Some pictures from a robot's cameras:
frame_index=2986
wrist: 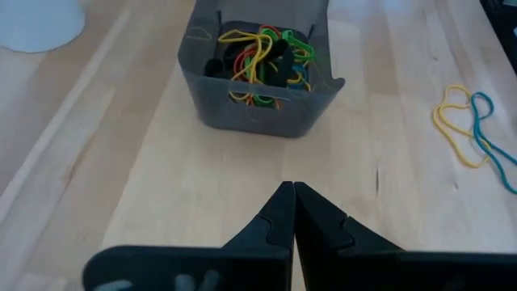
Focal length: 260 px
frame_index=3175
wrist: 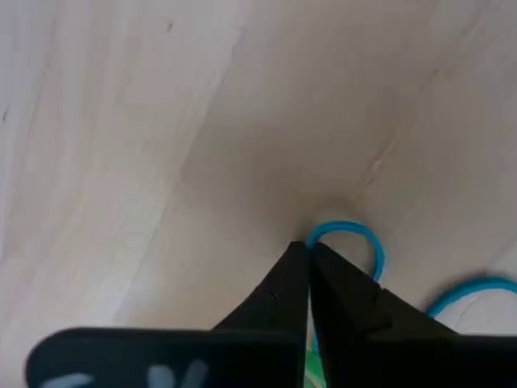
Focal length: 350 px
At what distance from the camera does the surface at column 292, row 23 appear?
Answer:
85 millimeters.
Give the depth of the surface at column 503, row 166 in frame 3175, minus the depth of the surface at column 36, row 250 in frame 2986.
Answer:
-110 millimeters.
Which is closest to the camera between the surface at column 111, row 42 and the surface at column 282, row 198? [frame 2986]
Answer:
The surface at column 282, row 198.
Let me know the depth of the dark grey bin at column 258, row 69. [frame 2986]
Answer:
293 millimeters.
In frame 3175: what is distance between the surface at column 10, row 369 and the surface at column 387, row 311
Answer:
161 millimeters.
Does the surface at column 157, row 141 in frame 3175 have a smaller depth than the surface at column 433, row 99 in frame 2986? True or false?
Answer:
True.
